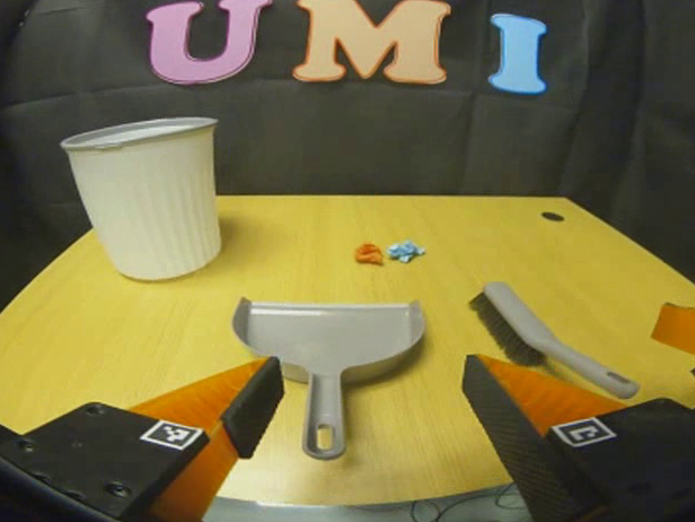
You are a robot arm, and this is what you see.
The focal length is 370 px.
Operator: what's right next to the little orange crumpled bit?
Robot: a light blue crumpled bit
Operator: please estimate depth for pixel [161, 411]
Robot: Estimated at 9.4 centimetres.
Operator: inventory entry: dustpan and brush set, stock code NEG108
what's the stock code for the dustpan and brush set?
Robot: the stock code is NEG108.
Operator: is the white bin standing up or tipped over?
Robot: it's standing upright.
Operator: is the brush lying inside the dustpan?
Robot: no, it's on the table to the right of the dustpan.
